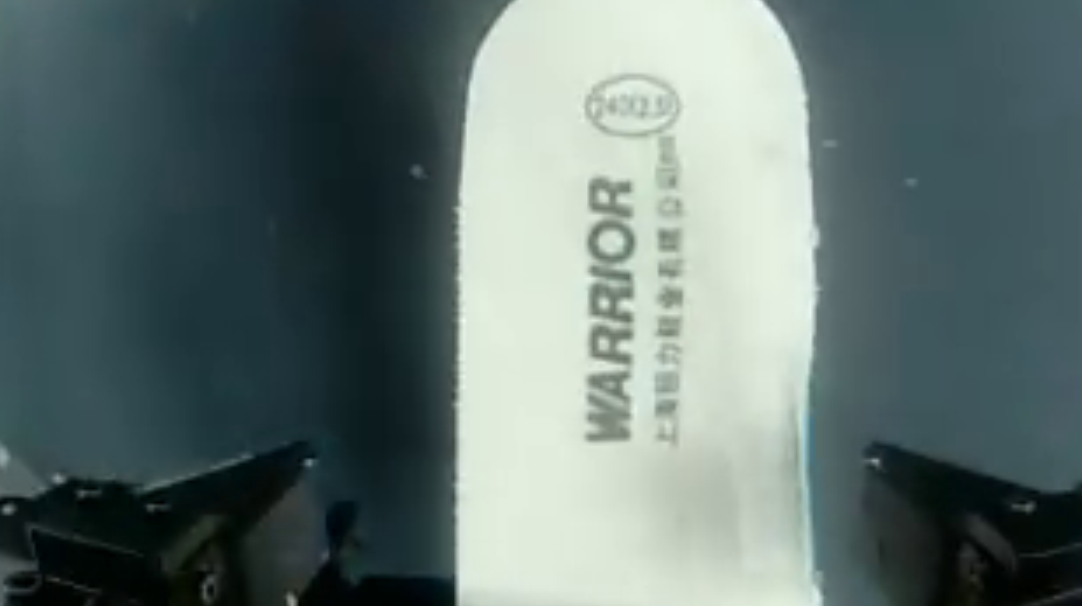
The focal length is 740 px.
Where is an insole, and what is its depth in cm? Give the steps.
Location: (639, 169)
Endpoints: (460, 435), (803, 424)
Size in pixels = √((803 − 460)² + (435 − 424)²) = 343 px
Real size ≈ 6.6 cm
Depth = focal length × real size / size in pixels = 740 × 6.6 / 343 = 14.2 cm
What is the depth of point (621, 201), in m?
0.14
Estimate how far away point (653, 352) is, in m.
0.14
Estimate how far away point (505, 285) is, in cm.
13.6
